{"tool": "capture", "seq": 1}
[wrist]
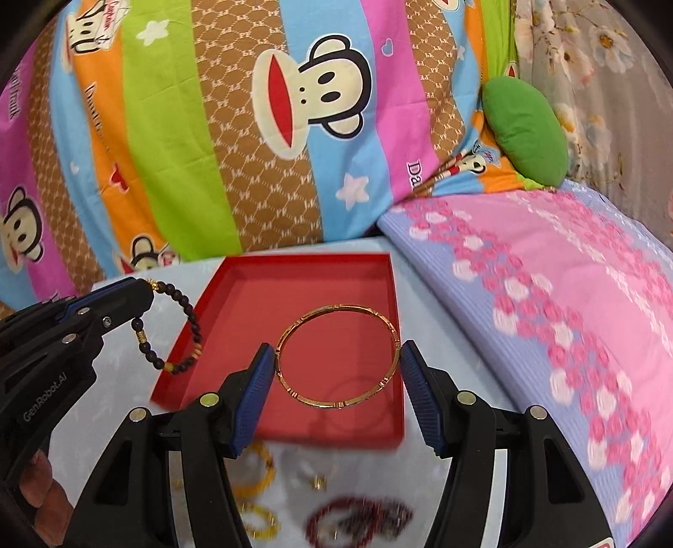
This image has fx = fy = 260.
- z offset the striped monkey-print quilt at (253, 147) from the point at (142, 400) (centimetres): 9.7
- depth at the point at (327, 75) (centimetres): 30.7
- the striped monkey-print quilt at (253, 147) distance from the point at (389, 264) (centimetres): 26.0
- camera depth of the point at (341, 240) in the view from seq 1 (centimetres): 45.6
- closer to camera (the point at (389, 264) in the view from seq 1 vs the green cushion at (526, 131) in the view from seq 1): point at (389, 264) in the view from seq 1
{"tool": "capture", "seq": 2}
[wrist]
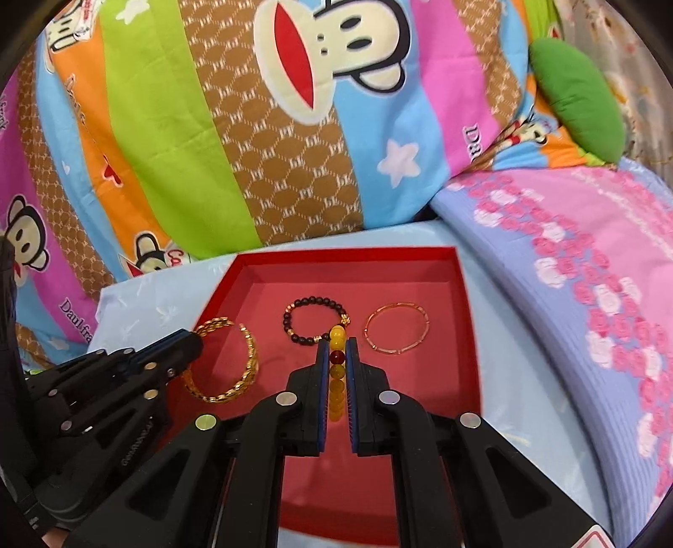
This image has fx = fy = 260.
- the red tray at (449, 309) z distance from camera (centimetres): 23.5
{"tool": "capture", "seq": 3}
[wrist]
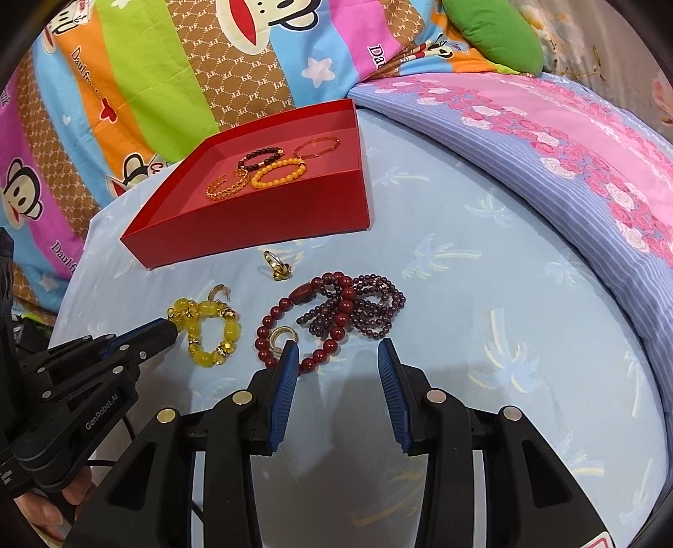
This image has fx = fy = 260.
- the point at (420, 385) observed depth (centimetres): 8.5
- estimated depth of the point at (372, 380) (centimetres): 12.5
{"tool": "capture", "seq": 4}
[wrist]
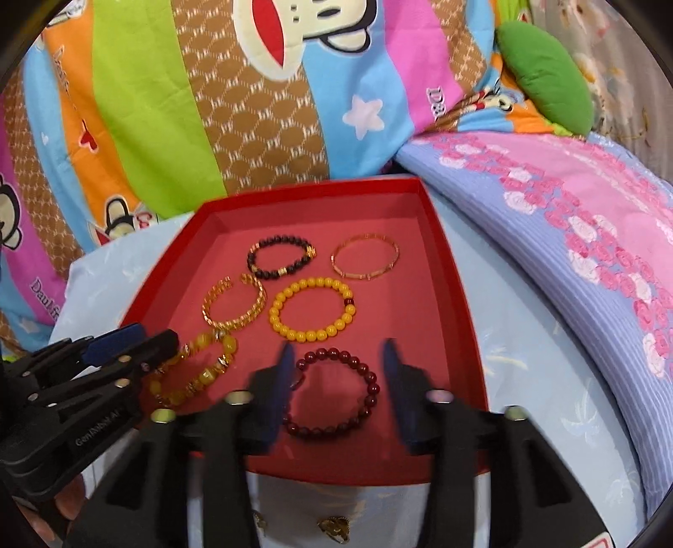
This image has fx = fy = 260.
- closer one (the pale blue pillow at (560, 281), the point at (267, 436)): point at (267, 436)
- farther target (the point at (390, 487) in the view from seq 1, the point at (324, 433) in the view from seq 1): point at (324, 433) in the view from seq 1
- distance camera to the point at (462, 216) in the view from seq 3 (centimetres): 18.1
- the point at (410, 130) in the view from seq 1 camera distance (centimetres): 40.4
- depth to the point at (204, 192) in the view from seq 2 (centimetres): 29.3
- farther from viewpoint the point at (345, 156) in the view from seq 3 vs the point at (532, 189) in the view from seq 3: point at (345, 156) in the view from seq 3
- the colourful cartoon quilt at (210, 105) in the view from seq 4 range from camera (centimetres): 23.7
